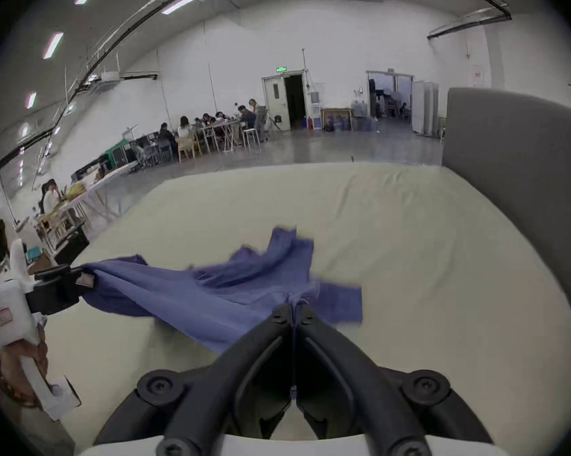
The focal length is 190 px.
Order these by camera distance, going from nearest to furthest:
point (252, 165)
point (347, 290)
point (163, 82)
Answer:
point (347, 290)
point (252, 165)
point (163, 82)

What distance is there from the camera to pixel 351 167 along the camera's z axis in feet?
3.021

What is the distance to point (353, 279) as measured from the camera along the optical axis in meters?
0.372

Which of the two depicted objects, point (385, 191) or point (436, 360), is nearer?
point (436, 360)

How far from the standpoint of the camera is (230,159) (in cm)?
408.0

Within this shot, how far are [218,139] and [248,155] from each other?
1784 mm

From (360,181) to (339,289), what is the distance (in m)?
0.566

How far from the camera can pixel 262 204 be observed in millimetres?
696

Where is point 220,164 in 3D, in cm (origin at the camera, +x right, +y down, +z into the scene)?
(-141.9, -138.8, 390.9)

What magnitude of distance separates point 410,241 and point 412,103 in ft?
23.960

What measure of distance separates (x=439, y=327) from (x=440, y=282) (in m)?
0.110

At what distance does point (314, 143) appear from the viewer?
441.5 centimetres

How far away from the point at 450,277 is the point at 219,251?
1.894ft

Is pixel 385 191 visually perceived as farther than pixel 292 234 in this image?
Yes

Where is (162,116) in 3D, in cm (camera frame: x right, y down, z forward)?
(-556.1, -495.5, 656.3)

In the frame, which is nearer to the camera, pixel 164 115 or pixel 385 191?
pixel 385 191

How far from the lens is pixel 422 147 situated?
3.668 meters

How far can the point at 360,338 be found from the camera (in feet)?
0.871

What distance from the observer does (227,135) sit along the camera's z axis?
487.8 centimetres

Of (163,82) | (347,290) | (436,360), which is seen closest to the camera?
(436,360)

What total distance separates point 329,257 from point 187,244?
42.7 cm

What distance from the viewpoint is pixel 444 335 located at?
221 millimetres

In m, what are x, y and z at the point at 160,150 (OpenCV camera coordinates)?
(-3.864, -2.369, 4.868)
